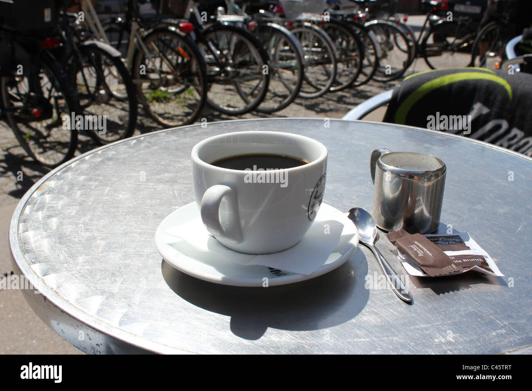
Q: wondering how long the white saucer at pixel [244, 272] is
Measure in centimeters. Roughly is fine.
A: Roughly 14 centimeters at its longest.
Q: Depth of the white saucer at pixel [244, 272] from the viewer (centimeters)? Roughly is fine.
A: Somewhere near 46 centimeters.
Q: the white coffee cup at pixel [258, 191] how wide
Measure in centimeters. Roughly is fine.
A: 9 centimeters wide.
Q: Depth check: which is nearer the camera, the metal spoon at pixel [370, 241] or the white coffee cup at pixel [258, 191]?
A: The white coffee cup is nearer.
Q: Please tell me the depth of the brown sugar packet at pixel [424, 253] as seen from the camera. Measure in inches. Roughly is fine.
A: That's 19 inches.
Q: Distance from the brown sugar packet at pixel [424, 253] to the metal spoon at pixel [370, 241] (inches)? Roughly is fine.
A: I'd say 2 inches.
